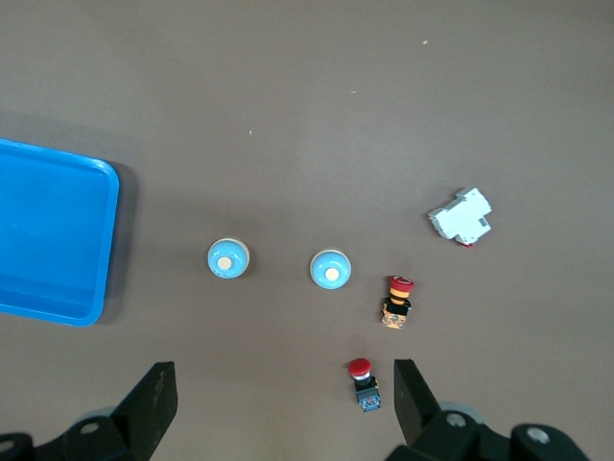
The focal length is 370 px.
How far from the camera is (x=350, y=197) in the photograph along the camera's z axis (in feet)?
1.908

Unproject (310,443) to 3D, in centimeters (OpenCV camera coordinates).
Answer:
(0.2, 36.6, 63.9)

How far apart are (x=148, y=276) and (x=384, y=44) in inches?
20.19

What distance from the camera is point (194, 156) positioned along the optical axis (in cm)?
57.1

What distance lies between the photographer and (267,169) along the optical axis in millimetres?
575

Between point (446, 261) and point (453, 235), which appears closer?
point (453, 235)

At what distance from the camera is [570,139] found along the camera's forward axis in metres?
0.569

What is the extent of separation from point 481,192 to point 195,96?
18.32 inches

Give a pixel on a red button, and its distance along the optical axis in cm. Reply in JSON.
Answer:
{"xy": [363, 382], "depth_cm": 60.0}

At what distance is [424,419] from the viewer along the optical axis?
0.370 feet

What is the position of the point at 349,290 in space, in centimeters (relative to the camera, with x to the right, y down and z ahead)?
(6.5, 9.5, 60.2)

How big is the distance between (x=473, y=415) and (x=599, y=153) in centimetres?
47.2

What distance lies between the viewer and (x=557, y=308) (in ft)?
1.988

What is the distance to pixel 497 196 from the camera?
22.89 inches

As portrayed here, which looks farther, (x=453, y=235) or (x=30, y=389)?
(x=30, y=389)

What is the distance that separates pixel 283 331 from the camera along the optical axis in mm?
612

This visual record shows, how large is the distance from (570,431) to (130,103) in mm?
904
